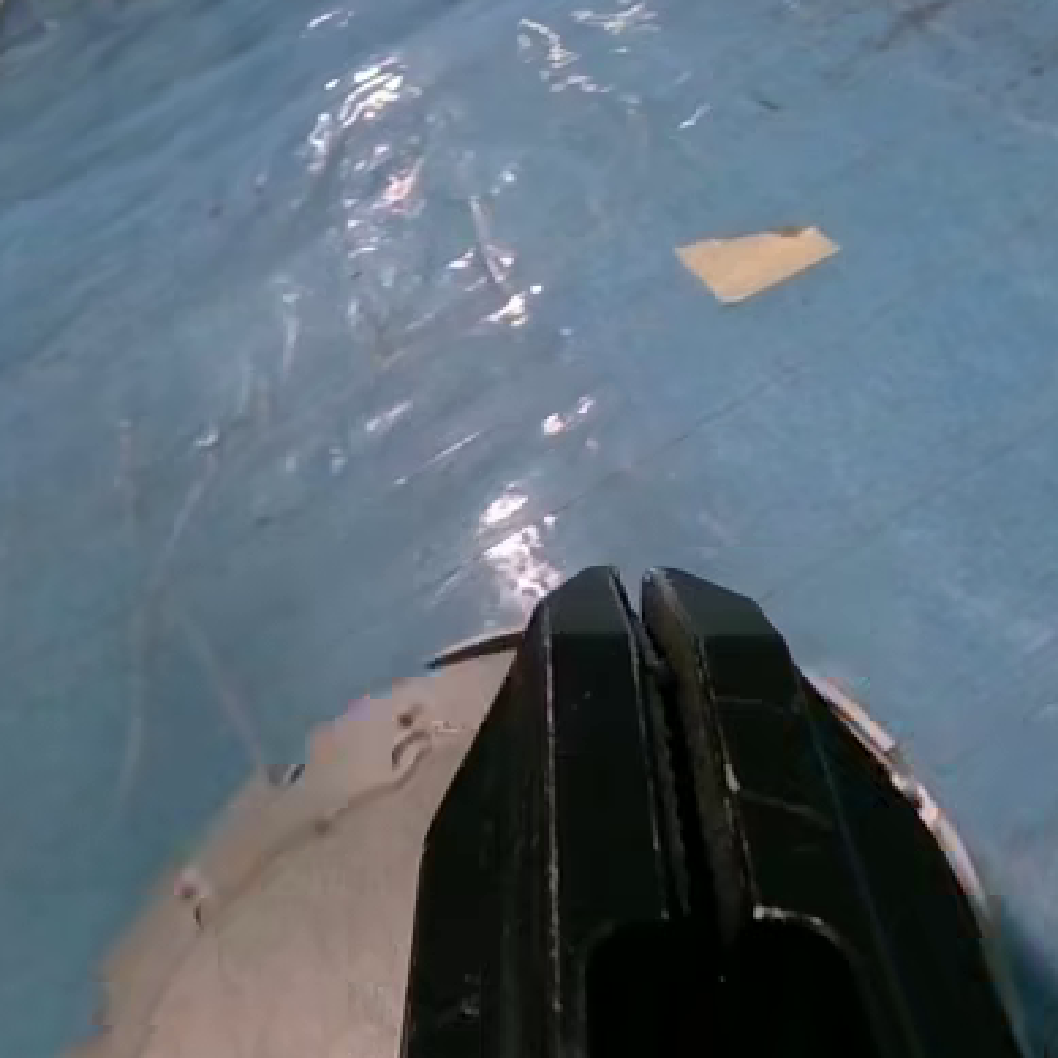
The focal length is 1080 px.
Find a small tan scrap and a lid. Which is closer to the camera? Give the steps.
Small tan scrap: at (754, 262), depth ~ 21.8 cm
Lid: at (295, 936), depth ~ 11.2 cm
Depths: 11.2 < 21.8
Answer: lid
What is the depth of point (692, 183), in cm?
24.7
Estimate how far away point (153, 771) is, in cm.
20.1
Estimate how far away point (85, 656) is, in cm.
23.4
